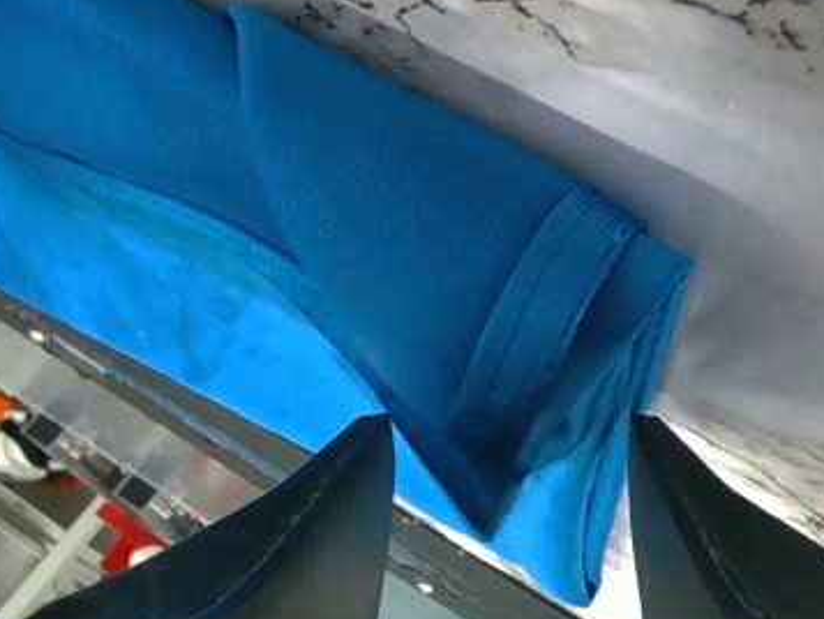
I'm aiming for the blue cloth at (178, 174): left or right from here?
Looks like left.
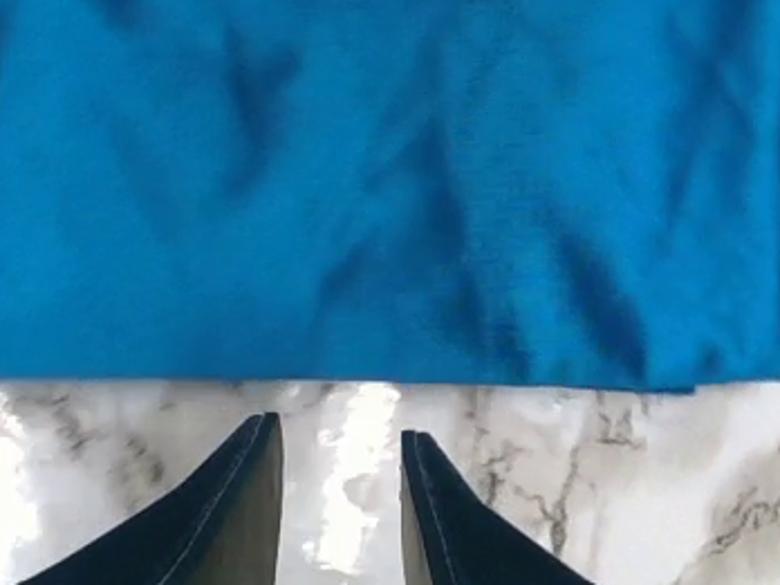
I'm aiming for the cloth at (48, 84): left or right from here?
Looks like left.
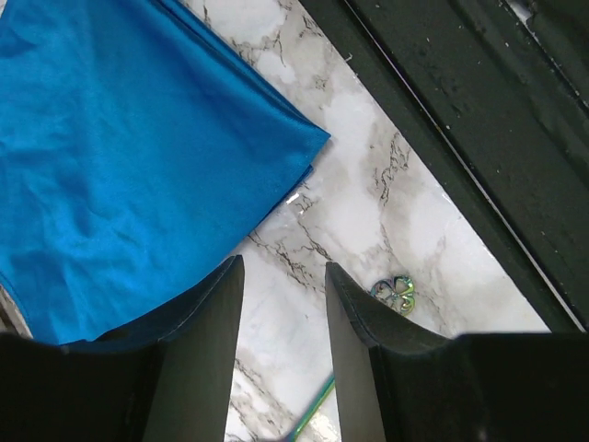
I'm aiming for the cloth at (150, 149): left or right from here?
Looks like left.
